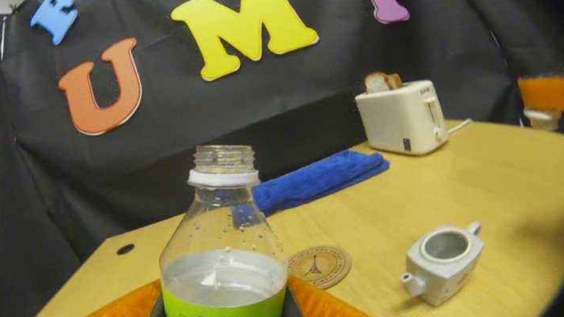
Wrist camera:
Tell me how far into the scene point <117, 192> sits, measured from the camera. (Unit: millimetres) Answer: 561 mm
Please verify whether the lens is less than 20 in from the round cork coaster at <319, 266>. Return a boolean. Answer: true
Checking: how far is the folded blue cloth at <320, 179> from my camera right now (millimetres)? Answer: 460 mm
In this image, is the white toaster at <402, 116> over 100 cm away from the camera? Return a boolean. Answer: false
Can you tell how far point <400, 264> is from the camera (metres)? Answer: 0.215 m
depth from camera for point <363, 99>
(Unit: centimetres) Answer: 56.0 cm
